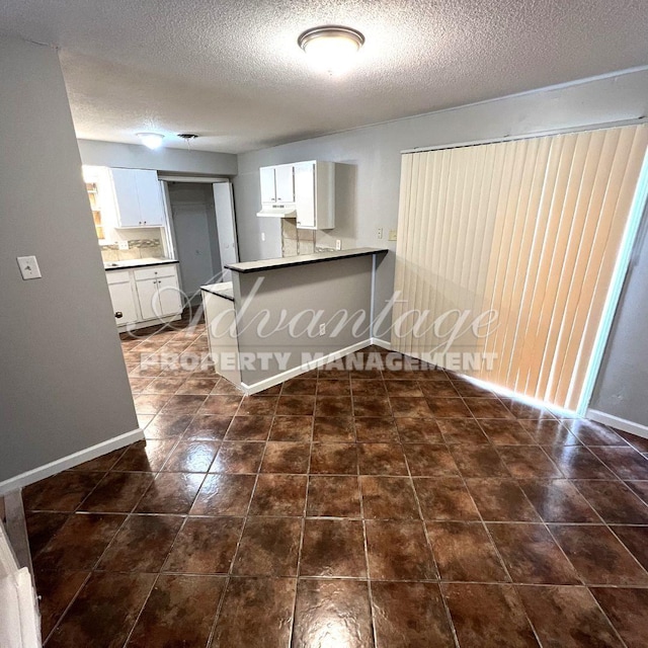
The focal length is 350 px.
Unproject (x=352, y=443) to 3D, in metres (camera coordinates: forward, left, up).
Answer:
(2.42, -0.20, -0.83)

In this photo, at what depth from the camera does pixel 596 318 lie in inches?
95.7

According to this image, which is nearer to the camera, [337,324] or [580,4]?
[580,4]

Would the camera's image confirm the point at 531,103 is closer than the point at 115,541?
No

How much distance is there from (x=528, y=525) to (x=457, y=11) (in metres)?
2.38

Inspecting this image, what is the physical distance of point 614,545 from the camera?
1681 millimetres

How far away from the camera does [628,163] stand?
6.95 feet

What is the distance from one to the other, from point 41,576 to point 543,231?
3.47 meters

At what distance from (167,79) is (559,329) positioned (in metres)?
3.15

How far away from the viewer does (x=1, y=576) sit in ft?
3.70

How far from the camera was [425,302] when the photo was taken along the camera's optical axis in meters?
3.42

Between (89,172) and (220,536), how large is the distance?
434cm

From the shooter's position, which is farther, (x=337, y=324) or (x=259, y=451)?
(x=337, y=324)

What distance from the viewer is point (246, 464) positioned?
7.30 feet

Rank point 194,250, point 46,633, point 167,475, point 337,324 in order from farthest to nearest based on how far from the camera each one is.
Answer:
point 194,250
point 337,324
point 167,475
point 46,633

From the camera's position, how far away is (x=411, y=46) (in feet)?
5.74

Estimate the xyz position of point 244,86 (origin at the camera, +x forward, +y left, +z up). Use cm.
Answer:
(229, 52, 155)

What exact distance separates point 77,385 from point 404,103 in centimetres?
303

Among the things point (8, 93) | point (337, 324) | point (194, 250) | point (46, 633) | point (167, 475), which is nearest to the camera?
point (46, 633)

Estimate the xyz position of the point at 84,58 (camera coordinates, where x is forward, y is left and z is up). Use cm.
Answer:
(184, 126, 140)

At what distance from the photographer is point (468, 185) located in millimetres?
2854

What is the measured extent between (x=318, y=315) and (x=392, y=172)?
61.0 inches

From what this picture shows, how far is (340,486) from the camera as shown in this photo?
2.04 metres
